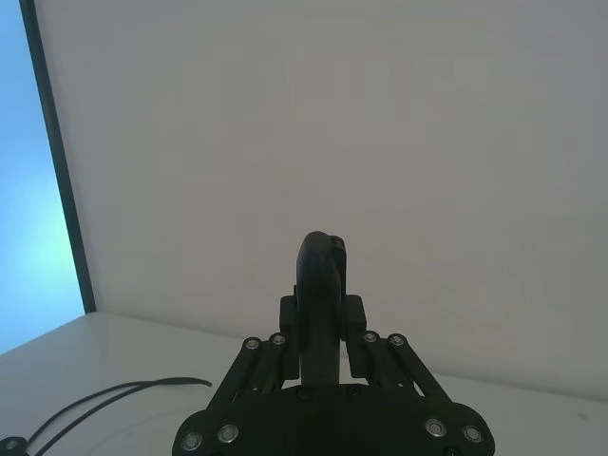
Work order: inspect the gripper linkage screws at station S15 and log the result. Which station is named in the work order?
The work order names station S15.
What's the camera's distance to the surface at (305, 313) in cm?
15.3 centimeters or so.
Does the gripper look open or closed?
The gripper looks closed, with its fingers together.
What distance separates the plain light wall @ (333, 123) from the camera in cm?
It's 49.5 centimeters away.
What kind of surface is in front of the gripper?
A plain, pale tabletop
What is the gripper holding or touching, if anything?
The gripper doesn't appear to be holding or touching any separate object.
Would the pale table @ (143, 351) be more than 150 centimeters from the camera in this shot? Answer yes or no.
No
